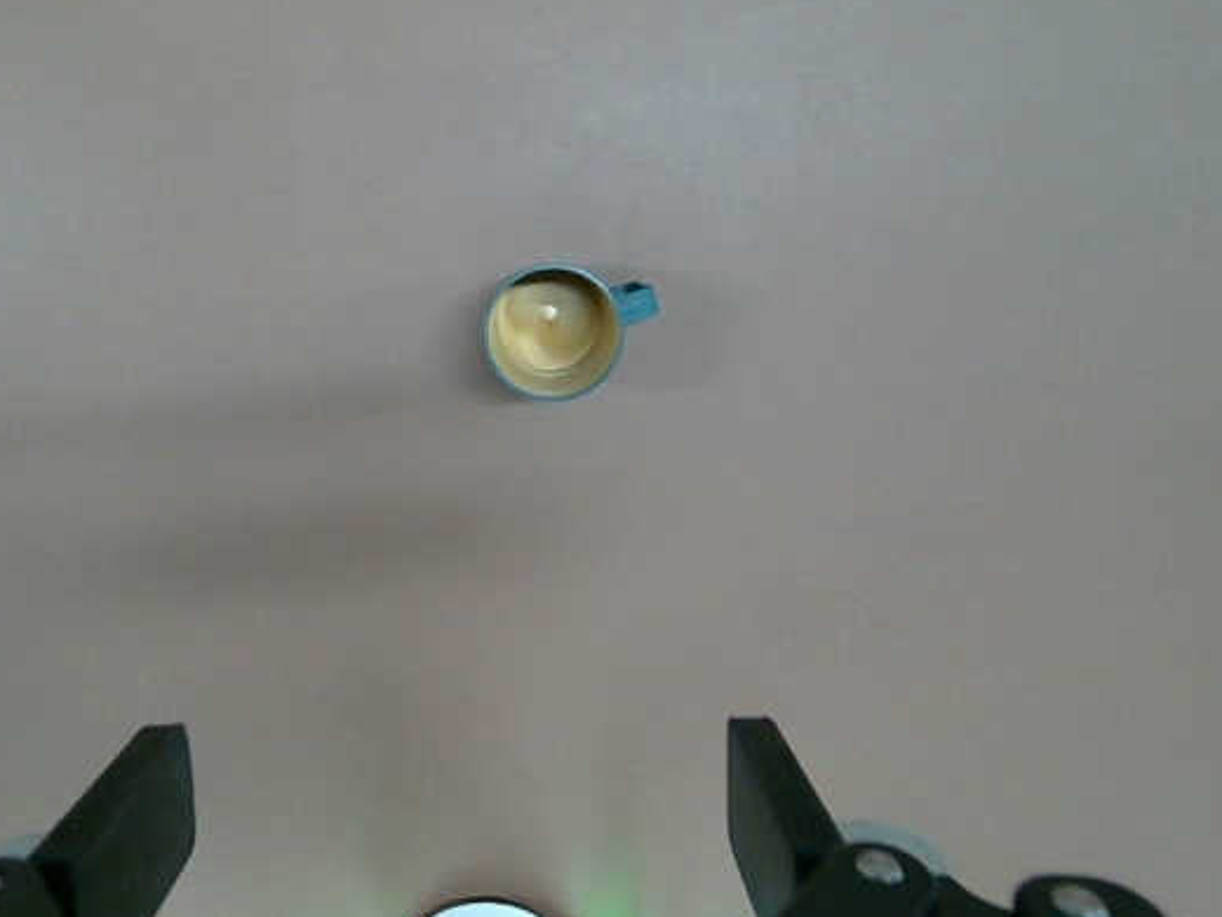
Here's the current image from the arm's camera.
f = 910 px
The width of the cup at (553,325) is 91 mm.
The cup at (553,325) lies at roughly 613 mm from the camera.
